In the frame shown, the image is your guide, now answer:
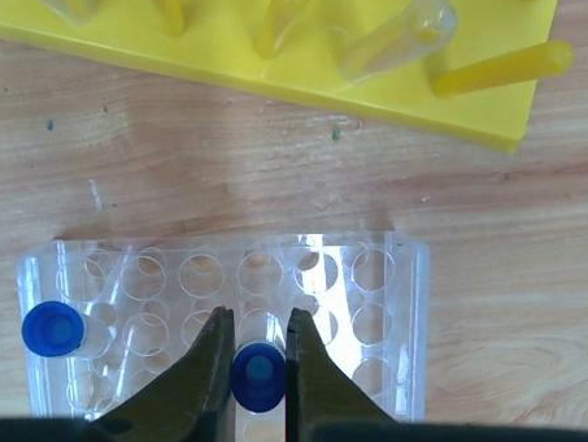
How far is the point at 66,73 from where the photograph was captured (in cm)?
19.9

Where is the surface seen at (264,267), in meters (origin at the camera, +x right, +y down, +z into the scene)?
(-0.012, 0.018, 0.214)

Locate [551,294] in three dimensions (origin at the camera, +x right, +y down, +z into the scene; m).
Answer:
(0.107, 0.031, 0.231)

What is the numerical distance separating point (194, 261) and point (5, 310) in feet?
0.237

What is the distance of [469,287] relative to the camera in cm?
22.7

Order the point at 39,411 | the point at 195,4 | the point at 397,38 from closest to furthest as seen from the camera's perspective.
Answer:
the point at 397,38, the point at 195,4, the point at 39,411

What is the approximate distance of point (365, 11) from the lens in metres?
0.195

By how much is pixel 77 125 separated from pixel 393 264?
130mm

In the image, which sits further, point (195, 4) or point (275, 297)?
point (275, 297)

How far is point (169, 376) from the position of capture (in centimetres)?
9.6

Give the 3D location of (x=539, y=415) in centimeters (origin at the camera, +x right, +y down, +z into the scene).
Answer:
(10.6, 8.4, 23.8)

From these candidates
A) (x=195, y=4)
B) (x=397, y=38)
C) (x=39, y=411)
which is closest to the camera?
(x=397, y=38)

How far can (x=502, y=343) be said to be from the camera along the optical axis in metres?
0.232

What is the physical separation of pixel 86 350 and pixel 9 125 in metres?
0.086

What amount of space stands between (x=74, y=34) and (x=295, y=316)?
0.396 feet

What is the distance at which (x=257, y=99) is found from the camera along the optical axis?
0.682 ft

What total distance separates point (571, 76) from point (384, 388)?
5.67 inches

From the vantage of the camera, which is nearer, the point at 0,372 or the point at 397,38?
the point at 397,38

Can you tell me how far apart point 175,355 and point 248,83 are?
0.105 m

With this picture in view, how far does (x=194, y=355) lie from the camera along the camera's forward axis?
10.7cm

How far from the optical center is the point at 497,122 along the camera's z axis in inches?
8.07

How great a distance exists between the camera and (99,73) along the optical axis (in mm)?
200

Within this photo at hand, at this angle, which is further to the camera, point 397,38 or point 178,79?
point 178,79
